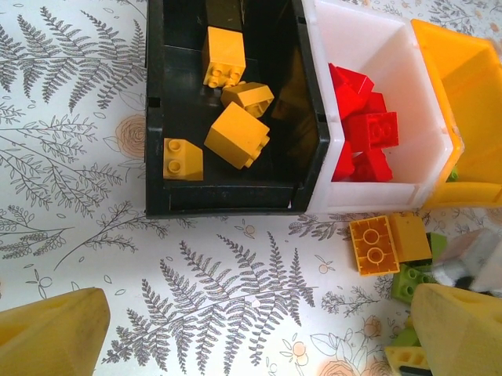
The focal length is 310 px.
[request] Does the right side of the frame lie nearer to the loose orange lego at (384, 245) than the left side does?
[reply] yes
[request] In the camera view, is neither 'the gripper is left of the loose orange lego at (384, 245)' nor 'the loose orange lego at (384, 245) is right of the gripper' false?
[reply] yes
